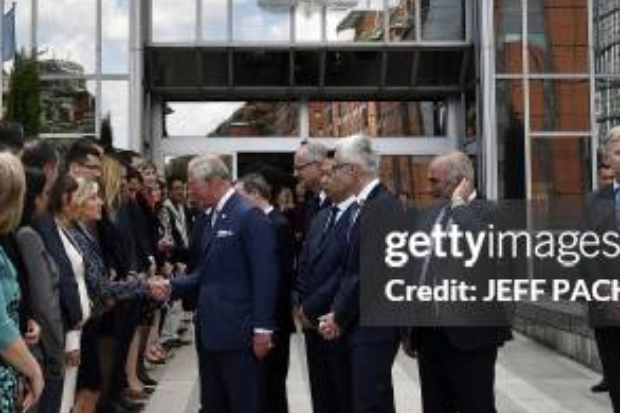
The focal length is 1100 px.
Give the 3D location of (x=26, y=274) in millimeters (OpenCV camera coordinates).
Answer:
(-1392, 333, 5379)

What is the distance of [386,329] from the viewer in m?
6.29

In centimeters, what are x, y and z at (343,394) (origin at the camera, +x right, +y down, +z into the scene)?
(20, 114, 686)

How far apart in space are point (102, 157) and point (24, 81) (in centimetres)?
1140

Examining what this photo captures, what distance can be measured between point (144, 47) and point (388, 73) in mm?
4574

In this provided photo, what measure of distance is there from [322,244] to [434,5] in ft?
47.3

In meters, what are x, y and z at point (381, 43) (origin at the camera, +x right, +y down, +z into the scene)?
(1.33, -3.01, 20.32)

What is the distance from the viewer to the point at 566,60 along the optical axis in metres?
19.8

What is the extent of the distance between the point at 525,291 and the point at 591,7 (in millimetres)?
13004

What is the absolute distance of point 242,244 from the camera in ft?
23.3

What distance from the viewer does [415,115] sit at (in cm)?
2114

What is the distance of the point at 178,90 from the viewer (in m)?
20.6

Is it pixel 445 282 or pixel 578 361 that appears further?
pixel 578 361

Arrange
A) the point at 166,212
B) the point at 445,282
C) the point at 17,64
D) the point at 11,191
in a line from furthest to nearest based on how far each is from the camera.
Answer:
the point at 17,64 > the point at 166,212 > the point at 445,282 > the point at 11,191

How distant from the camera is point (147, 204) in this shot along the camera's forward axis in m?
10.3

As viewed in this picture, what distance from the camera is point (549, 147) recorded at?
1966 centimetres

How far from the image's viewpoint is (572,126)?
1969cm

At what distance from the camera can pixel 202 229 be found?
7940 millimetres

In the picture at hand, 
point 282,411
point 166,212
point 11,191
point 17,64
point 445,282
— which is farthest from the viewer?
point 17,64

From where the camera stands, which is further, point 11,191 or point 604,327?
point 604,327

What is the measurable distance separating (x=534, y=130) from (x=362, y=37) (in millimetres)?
3518

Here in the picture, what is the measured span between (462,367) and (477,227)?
32.9 inches

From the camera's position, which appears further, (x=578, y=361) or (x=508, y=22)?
(x=508, y=22)
